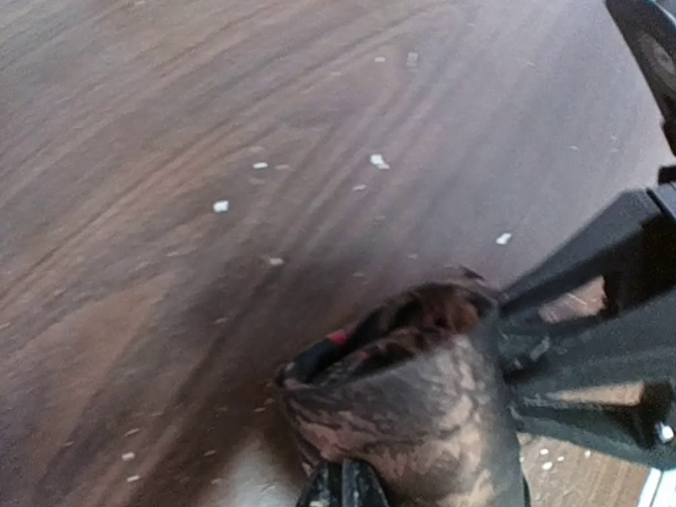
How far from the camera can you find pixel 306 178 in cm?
16.0

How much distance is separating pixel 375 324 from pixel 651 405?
89 mm

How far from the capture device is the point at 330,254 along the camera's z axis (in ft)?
0.514

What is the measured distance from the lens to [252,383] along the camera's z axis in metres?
0.134

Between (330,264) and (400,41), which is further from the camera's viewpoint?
(400,41)

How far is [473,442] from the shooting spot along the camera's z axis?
8.4 cm

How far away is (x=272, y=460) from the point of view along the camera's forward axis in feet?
0.425

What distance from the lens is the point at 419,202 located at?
17.8 cm

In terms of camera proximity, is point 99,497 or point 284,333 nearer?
point 99,497

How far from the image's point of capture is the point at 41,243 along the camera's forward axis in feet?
0.385

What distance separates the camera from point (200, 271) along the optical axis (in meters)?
0.137

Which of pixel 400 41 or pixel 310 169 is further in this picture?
pixel 400 41

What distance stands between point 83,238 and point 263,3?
0.418 ft

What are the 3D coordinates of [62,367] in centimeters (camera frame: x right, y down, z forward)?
(-8.2, 3.4, 11.2)

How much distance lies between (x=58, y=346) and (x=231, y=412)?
0.187 feet

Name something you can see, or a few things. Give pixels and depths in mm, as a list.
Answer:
- coil (420, 412): 83 mm

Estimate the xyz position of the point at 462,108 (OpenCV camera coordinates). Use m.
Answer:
(0.062, -0.071, 0.206)
